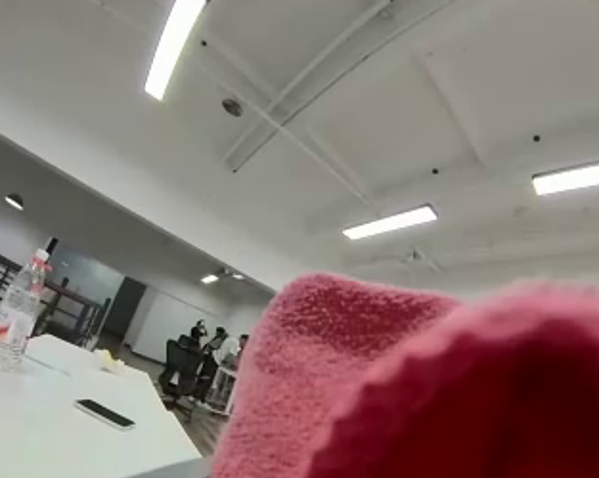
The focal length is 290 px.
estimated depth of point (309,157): 3.42 m.
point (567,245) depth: 2.34 m.
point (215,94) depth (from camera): 3.18 m.
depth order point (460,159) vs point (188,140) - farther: Point (188,140).
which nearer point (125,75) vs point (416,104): Point (416,104).
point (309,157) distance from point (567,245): 3.04 m.
